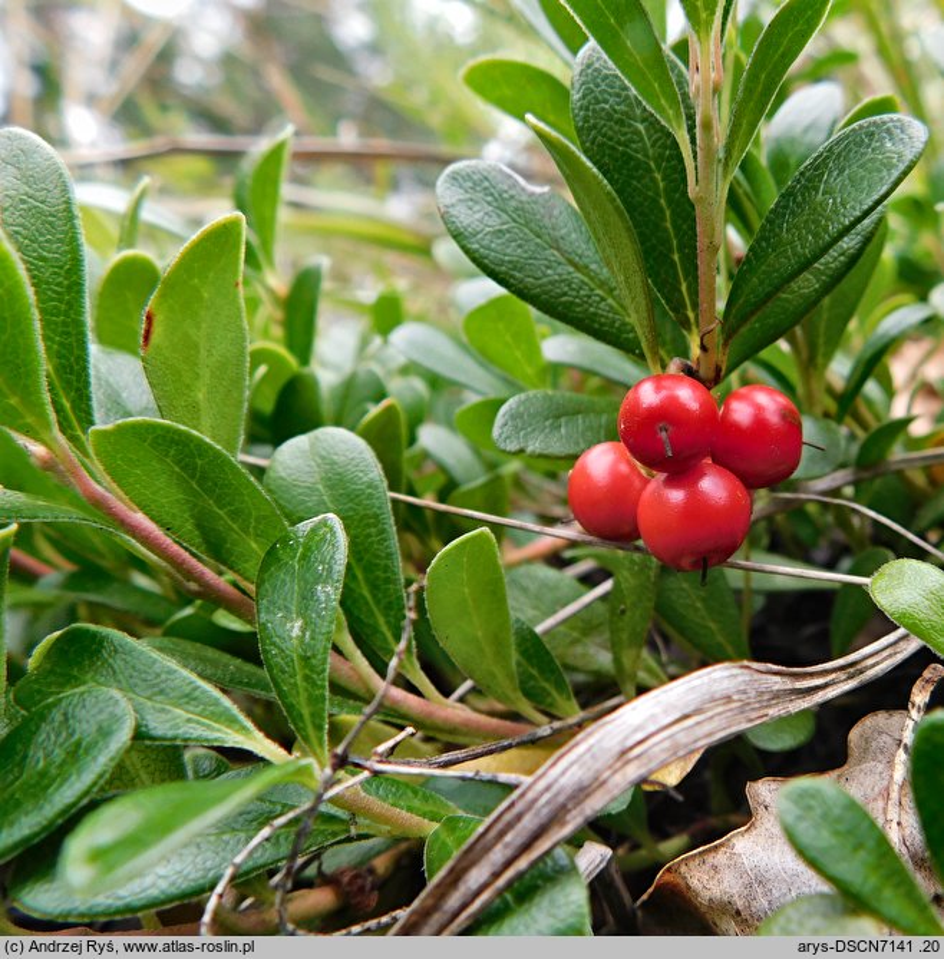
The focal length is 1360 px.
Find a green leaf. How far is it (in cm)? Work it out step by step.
Pixel: (177, 865)
Endpoints: (22, 908), (343, 816)
Size in the image = √((343 - 22)² + (908 - 816)²) = 334 px
Actual size ≈ 2.2 cm
Depth = focal length · actual size / size in the image = 1360 · 2.2 / 334 = 9.0 cm
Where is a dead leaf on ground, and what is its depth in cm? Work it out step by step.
Pixel: (768, 856)
Endpoints: (644, 931), (900, 744)
Size in the image = √((900 - 644)² + (931 - 744)²) = 317 px
Actual size ≈ 2.4 cm
Depth = focal length · actual size / size in the image = 1360 · 2.4 / 317 = 10.3 cm
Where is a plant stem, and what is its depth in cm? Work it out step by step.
Pixel: (706, 202)
Endpoints: (706, 39), (709, 386)
Size in the image = √((709 - 706)² + (386 - 39)²) = 347 px
Actual size ≈ 2.5 cm
Depth = focal length · actual size / size in the image = 1360 · 2.5 / 347 = 9.8 cm
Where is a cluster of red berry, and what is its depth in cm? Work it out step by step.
Pixel: (685, 468)
Endpoints: (578, 519), (796, 413)
Size in the image = √((796 - 578)² + (519 - 413)²) = 242 px
Actual size ≈ 1.7 cm
Depth = focal length · actual size / size in the image = 1360 · 1.7 / 242 = 9.6 cm
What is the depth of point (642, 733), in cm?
9.2
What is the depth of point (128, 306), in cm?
12.7
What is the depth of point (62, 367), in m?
0.103
